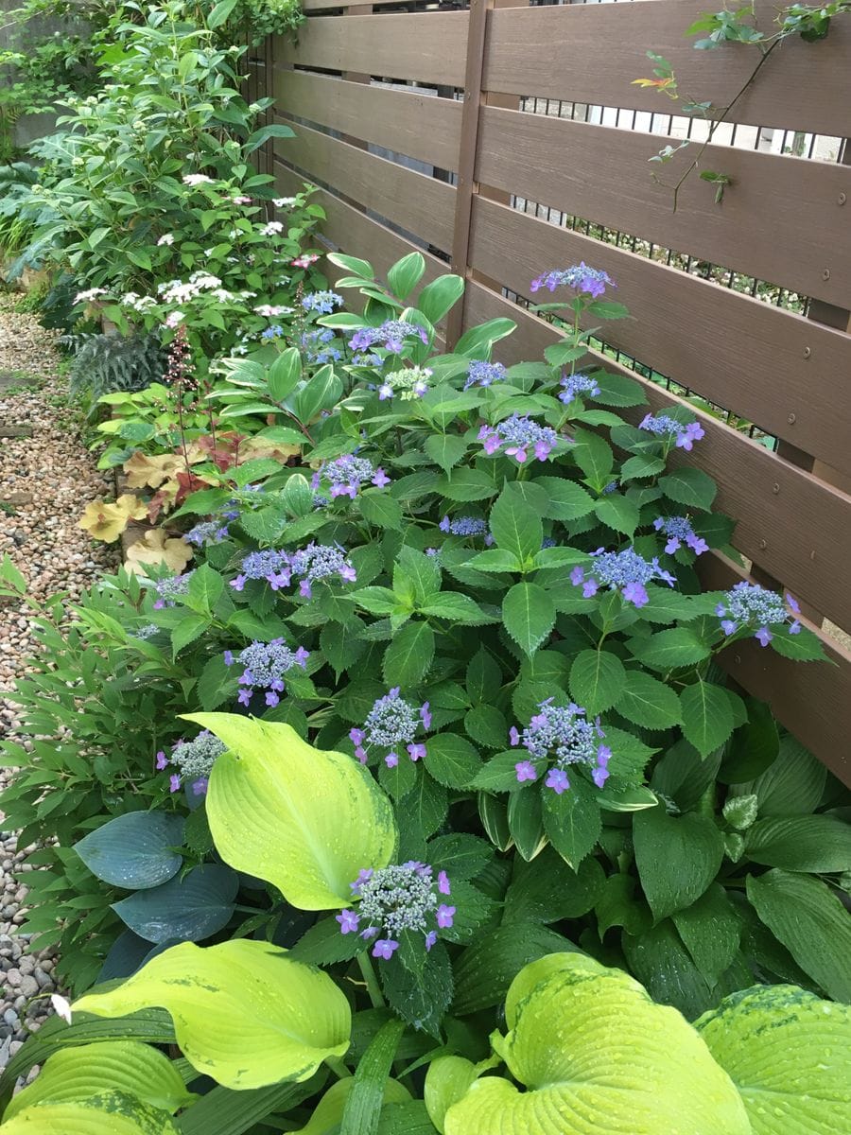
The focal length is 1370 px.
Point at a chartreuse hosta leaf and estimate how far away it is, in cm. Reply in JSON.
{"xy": [237, 1009], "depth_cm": 108.0}
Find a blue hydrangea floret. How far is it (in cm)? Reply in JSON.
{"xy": [398, 906], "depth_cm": 110.5}
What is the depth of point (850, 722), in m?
1.23
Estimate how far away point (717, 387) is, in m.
1.36
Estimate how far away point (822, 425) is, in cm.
123.3
